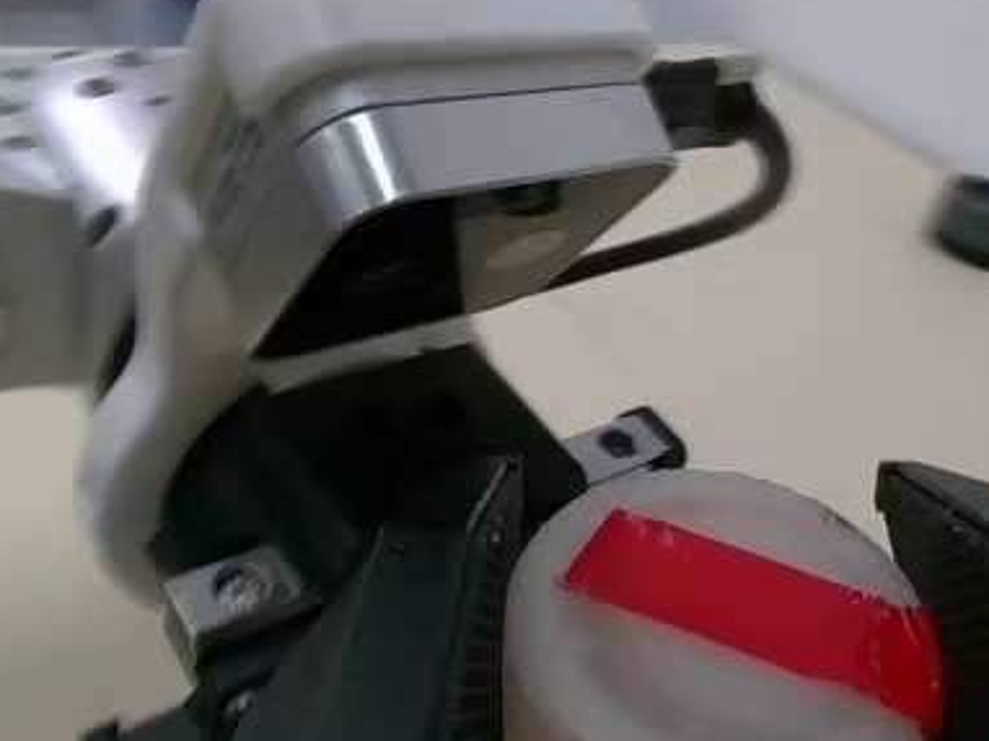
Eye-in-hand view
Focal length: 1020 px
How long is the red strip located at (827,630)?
3.1 centimetres
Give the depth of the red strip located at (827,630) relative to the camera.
8.2 centimetres
